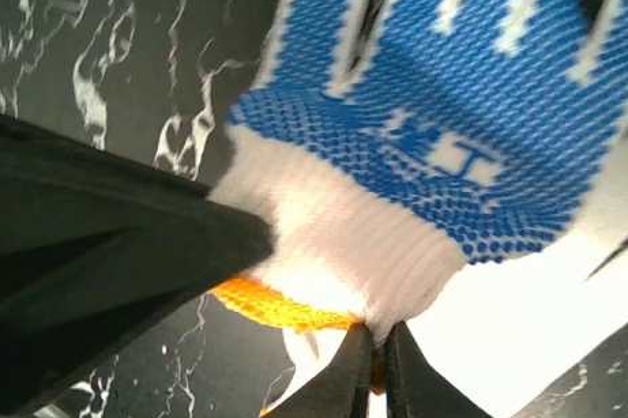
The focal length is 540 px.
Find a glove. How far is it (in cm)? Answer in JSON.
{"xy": [420, 162], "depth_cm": 17.4}
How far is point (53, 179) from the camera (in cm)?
11.0
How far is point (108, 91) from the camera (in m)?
0.255
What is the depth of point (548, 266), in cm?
21.5
